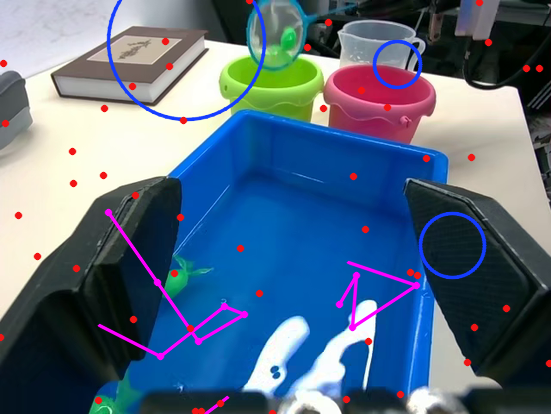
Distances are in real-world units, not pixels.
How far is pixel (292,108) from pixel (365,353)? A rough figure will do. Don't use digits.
Twenty-four centimetres.
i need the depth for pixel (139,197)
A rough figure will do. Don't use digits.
Seven centimetres.
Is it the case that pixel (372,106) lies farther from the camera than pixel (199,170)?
Yes.
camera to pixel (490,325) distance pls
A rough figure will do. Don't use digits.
Six centimetres.
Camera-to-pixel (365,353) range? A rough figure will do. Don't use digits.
Twenty-one centimetres.
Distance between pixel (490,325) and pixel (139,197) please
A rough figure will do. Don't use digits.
Seven centimetres.
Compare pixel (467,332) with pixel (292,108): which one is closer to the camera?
Pixel (467,332).
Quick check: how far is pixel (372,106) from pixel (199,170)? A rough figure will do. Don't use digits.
Eighteen centimetres.
